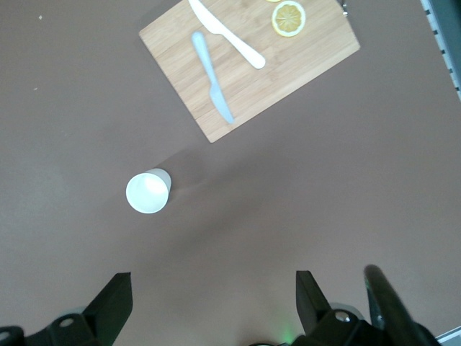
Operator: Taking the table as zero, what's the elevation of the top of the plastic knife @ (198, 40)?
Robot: 0.6 inches
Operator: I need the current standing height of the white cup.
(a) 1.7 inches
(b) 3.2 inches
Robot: b
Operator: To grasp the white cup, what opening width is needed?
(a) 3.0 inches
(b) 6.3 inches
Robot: a
